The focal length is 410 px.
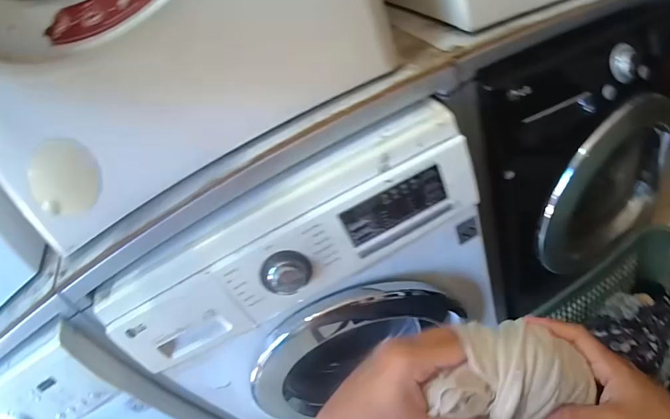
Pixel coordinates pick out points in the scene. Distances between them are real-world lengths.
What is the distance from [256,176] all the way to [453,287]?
39.9cm

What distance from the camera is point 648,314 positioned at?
808 millimetres

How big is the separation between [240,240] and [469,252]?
37.7 centimetres

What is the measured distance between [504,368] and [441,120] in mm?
357

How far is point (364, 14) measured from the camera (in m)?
0.452

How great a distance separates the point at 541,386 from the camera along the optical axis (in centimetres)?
22.7

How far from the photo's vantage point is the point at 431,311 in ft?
2.622

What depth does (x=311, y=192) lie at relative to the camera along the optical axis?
0.524m

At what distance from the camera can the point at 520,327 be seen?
26.6 cm

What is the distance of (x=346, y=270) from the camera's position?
1.879 feet

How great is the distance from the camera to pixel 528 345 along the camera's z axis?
0.242m

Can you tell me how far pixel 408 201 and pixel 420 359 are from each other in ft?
1.031

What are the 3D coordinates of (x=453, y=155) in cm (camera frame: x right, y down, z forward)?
(15.7, -7.2, 52.4)

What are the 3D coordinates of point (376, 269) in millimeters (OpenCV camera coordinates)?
(60, 89, 603)

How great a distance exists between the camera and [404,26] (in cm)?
62.9

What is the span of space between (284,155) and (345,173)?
0.268 ft

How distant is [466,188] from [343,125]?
19.5cm

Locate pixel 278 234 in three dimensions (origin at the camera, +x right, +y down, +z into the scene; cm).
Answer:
(-7.3, 3.2, 52.1)
